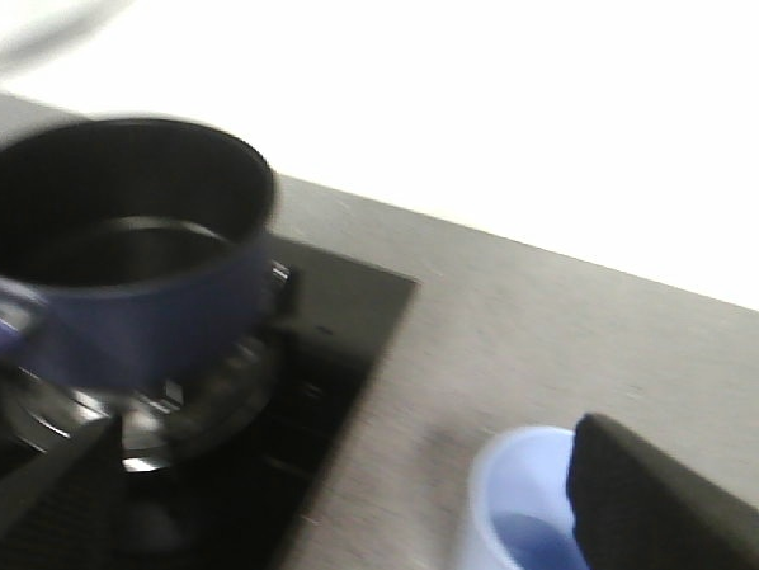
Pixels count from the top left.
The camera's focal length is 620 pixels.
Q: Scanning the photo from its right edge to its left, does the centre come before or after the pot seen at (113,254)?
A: before
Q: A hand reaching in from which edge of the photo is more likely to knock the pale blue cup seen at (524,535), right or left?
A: right
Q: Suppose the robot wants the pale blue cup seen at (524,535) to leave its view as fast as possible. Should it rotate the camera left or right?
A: left
